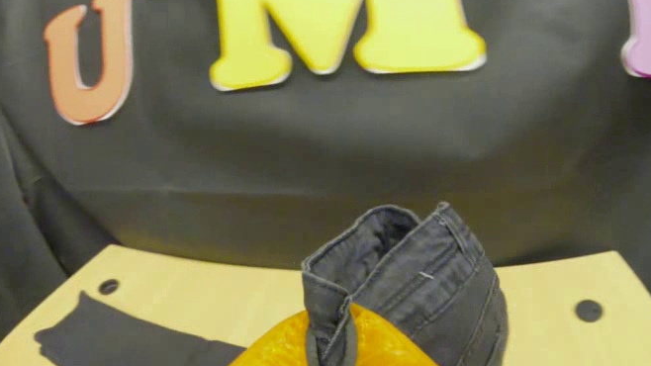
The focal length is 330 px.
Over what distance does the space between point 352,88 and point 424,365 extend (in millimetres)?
356

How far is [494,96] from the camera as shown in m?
0.345

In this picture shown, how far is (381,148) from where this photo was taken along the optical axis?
40.5 centimetres

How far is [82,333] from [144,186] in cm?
32.8

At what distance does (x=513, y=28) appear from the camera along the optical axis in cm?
30.4

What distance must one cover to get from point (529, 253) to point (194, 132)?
58.6 cm

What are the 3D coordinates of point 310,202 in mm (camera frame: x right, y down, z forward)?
(-22, 32, 465)

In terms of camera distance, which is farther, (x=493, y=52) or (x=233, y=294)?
(x=233, y=294)

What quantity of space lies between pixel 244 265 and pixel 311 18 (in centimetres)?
47.8

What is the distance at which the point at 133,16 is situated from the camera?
0.392 metres

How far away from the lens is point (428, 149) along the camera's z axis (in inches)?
15.44

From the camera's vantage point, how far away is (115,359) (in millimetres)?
321

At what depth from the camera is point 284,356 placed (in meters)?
0.098

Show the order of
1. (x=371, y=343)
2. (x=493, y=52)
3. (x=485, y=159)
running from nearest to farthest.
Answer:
(x=371, y=343), (x=493, y=52), (x=485, y=159)

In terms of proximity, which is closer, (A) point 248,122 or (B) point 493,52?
(B) point 493,52

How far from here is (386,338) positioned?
0.357 feet

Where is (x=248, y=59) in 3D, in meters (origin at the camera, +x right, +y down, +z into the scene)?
(-0.103, -0.186, 0.394)
